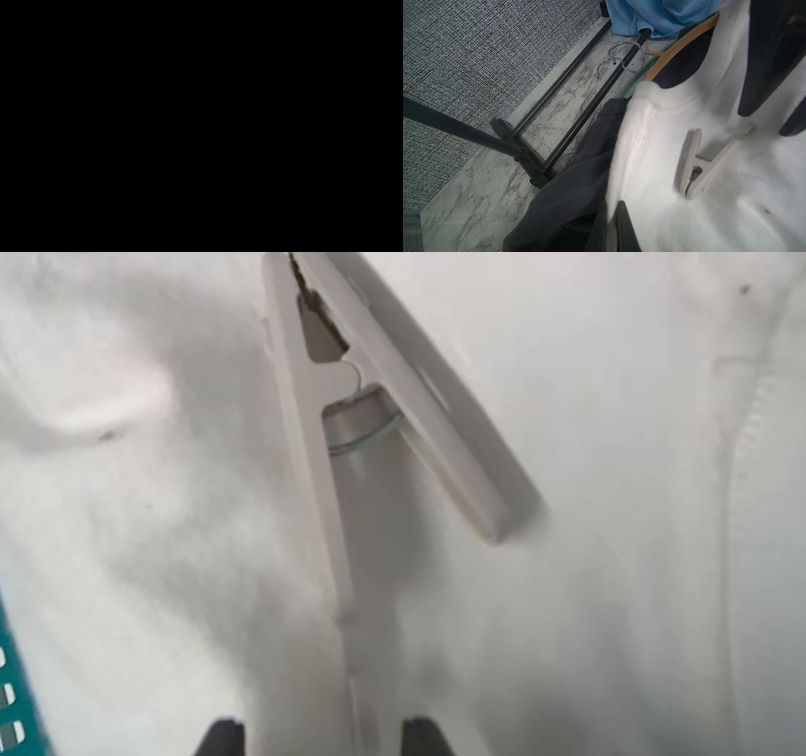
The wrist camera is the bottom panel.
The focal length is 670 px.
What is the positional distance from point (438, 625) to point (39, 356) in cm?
8.8

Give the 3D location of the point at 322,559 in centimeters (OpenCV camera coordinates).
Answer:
(-1.5, 0.8, 11.9)

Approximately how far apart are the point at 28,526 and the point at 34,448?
1.4cm

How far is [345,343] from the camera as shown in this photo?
0.385ft

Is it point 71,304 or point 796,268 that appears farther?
point 71,304

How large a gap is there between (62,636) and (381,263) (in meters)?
0.086

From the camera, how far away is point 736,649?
10.1 centimetres

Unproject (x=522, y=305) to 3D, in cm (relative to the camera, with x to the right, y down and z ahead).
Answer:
(1.9, -3.1, 10.8)

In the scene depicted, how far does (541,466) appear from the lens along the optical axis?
0.374 ft

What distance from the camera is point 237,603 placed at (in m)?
0.112

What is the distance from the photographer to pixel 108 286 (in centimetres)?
11.8

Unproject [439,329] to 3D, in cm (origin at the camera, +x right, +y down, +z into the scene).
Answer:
(0.6, -3.0, 11.8)

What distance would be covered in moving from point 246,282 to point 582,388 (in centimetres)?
6.6

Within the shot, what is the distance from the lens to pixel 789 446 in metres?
0.090

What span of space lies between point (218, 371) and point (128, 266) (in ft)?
0.088

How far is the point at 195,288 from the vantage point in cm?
12.3

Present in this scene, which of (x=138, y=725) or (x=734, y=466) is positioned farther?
(x=138, y=725)

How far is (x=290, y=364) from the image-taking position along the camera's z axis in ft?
0.374

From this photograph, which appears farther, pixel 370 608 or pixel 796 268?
pixel 370 608

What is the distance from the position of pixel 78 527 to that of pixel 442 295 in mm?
75

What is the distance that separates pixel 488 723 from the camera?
4.67 inches
